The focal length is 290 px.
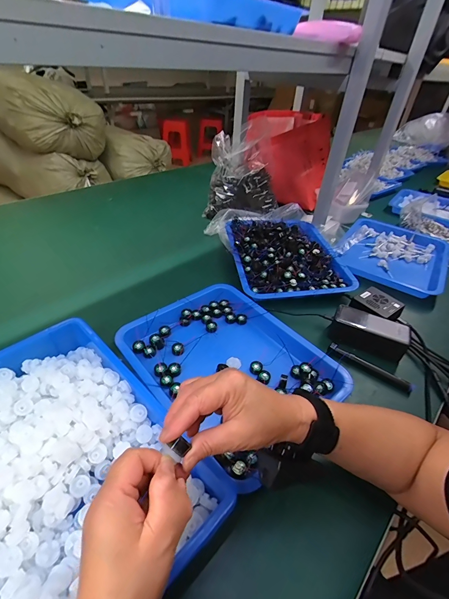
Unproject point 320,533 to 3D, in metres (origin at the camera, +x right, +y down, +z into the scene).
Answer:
(0.112, 0.271, 0.342)

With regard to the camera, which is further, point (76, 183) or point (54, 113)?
point (76, 183)

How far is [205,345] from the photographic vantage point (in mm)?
525

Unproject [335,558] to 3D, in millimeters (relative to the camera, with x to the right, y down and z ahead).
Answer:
(124, 289, 329)

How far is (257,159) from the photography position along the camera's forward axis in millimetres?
935

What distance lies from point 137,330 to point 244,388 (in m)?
0.310

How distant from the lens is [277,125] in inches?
42.06

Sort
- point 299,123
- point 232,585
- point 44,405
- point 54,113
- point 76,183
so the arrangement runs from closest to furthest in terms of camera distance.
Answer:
point 232,585
point 44,405
point 299,123
point 54,113
point 76,183

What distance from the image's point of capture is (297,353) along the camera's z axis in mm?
514

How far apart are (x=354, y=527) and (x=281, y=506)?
0.279ft

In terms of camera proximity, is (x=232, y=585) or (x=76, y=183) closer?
(x=232, y=585)

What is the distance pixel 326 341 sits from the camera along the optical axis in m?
0.576

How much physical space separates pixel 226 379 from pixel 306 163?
97.2 centimetres

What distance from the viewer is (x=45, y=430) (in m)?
0.343

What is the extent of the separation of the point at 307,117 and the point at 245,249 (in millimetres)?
737

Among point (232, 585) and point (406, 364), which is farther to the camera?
point (406, 364)

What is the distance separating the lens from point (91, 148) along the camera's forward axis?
1.810 metres

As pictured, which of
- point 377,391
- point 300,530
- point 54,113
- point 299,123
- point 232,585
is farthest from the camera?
point 54,113

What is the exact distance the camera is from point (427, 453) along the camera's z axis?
31.9 cm

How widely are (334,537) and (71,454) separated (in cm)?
31.5

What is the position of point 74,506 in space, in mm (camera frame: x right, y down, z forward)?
(-165, 228, 323)

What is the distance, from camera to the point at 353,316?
55.2 cm

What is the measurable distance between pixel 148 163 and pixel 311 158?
147.4 centimetres
